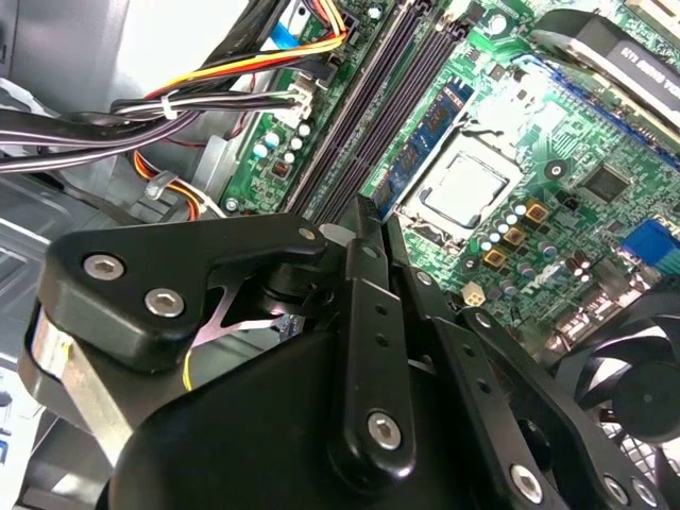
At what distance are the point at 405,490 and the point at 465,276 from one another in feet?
0.741

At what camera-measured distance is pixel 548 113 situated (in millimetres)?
218

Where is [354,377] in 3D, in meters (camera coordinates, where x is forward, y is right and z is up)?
(0.072, 0.003, -0.022)

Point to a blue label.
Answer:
(425, 139)

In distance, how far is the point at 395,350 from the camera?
84 millimetres

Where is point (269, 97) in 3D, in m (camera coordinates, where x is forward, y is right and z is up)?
(0.189, -0.031, 0.070)

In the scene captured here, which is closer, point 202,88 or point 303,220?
point 303,220

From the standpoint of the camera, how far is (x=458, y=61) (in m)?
0.209

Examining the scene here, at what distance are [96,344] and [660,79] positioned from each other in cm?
18.4

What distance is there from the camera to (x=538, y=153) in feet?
0.756

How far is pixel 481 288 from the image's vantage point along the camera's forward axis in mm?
281

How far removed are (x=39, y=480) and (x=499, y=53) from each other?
306 millimetres

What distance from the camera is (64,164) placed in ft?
0.576

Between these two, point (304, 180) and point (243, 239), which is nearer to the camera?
point (243, 239)

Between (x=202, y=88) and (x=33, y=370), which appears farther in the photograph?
(x=202, y=88)

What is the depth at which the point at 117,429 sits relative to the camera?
0.066 m

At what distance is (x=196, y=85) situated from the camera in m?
0.175

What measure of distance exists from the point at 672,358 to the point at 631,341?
0.022 metres
